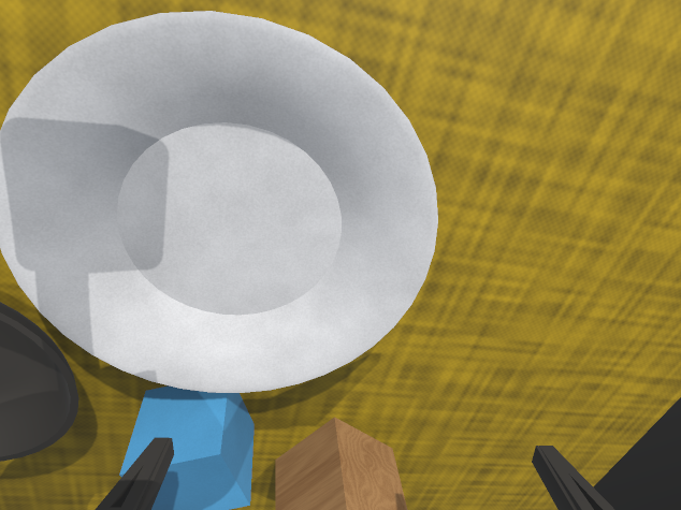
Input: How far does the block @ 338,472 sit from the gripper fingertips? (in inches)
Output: 3.8 in
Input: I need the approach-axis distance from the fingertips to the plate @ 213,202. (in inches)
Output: 2.1 in
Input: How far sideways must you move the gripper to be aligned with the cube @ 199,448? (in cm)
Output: 5.8 cm left
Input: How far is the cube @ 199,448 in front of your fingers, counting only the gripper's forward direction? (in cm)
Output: 4.0 cm
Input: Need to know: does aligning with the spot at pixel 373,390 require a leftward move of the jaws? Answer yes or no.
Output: no
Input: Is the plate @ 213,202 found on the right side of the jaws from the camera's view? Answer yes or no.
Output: no
